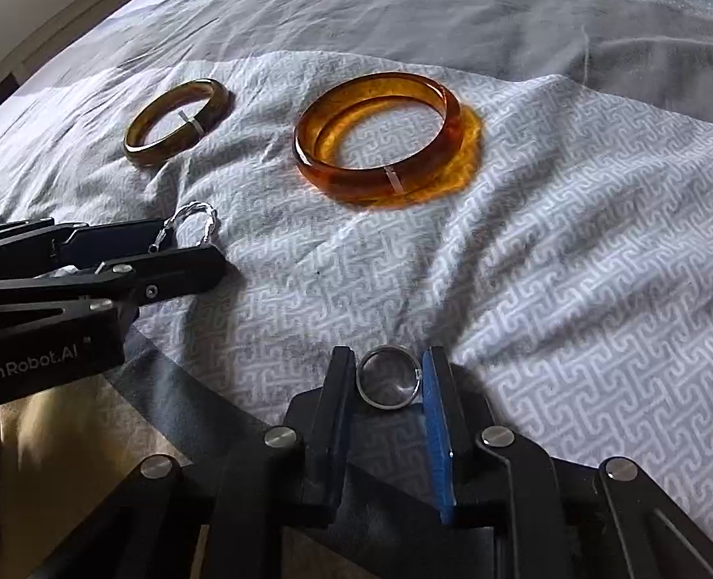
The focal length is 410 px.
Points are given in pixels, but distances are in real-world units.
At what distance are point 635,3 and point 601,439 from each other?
29.3 cm

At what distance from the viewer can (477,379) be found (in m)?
0.105

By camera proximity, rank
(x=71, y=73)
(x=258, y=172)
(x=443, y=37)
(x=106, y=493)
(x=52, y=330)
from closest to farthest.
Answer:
(x=52, y=330) < (x=106, y=493) < (x=258, y=172) < (x=443, y=37) < (x=71, y=73)

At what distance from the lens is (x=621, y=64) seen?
5.97 inches

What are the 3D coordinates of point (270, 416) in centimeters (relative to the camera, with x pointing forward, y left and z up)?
(11.5, 2.6, -3.8)

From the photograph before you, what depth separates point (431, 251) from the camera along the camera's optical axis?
0.130m

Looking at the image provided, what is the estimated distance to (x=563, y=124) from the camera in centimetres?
14.2

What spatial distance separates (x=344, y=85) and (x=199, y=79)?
0.379 ft

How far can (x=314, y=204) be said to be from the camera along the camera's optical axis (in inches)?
6.14

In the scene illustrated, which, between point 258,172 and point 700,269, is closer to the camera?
point 700,269

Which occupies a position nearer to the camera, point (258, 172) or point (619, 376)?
point (619, 376)

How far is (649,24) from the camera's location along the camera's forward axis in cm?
16.7

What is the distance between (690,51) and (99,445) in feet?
1.122

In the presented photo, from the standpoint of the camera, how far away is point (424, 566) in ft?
0.272

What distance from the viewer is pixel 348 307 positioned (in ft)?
0.419

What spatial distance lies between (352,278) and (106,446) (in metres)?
0.109

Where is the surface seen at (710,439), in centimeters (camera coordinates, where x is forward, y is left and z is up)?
(7.2, -9.2, -4.3)

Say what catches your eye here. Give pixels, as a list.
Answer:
- small plain silver ring [371,396]
- hoop [188,212]
